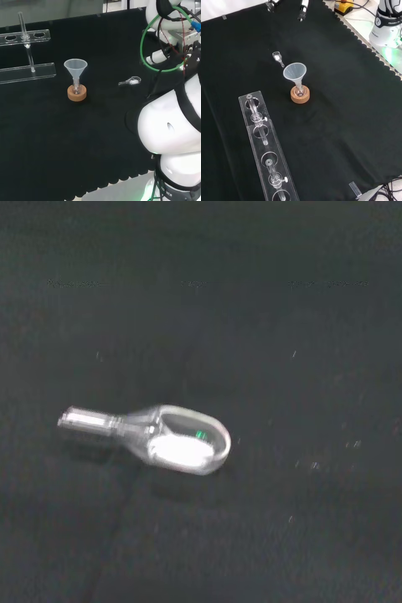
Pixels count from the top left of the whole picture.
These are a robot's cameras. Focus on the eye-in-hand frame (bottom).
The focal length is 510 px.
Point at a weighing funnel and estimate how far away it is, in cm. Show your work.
Location: (150, 440)
Edge pixels: (62, 414), (229, 450)
Apparent size = √((229 - 62)² + (450 - 414)²) = 171 px
Physical size ≈ 11.0 cm
Distance = focal length · physical size / apparent size = 510 · 11.0 / 171 = 32.8 cm
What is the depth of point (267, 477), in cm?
31.8
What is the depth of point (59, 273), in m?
0.504
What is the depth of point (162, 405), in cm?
36.1
